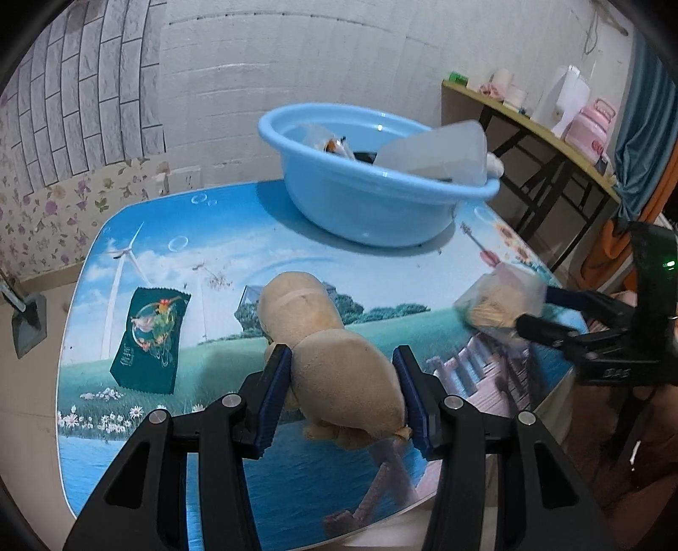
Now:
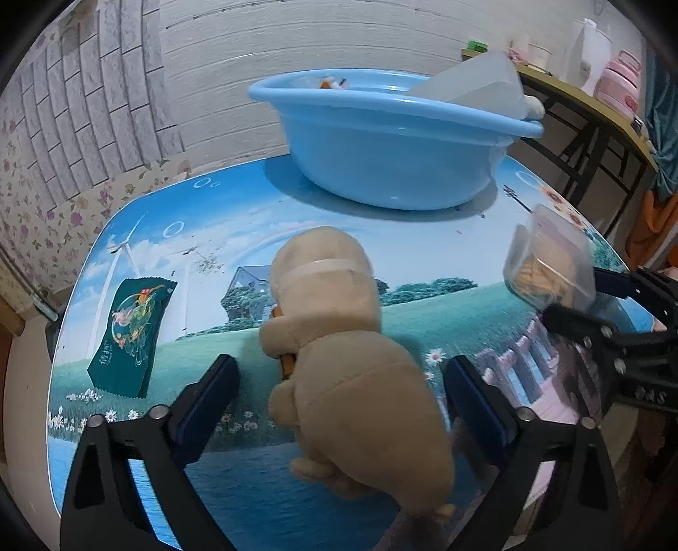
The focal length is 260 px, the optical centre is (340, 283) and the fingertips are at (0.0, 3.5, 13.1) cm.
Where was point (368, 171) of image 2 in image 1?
[351, 217]
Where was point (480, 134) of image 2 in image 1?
[444, 198]
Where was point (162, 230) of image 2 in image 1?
[166, 243]
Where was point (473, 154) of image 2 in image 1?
[437, 210]
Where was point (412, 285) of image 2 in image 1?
[382, 308]
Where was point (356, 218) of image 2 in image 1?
[337, 250]
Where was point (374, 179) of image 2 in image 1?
[355, 223]
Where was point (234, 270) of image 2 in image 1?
[242, 288]
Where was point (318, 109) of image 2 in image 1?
[319, 168]
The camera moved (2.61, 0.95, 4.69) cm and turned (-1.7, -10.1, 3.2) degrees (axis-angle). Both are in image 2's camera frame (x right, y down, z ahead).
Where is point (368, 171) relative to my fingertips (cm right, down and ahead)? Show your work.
In image 1: (351, 217)
Lens distortion: too large to triangulate
Depth by eye ≈ 15.4 cm
Right of the camera ≈ 1.8 cm
Down from the camera ≈ -7.1 cm
From the fingertips = (right, down, depth) - fingertips = (1.8, -7.1, 15.4) - (0.0, 3.5, 13.1) = (1.8, -10.6, 2.3) cm
Between the fingers? no
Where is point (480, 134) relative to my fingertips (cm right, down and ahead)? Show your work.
In image 1: (444, 198)
Lens distortion: too large to triangulate
Depth by eye ≈ 11.5 cm
Right of the camera ≈ 8.0 cm
Down from the camera ≈ -8.5 cm
From the fingertips = (right, down, depth) - fingertips = (8.0, -8.5, 11.5) - (0.0, 3.5, 13.1) = (8.0, -12.0, -1.6) cm
Between the fingers? no
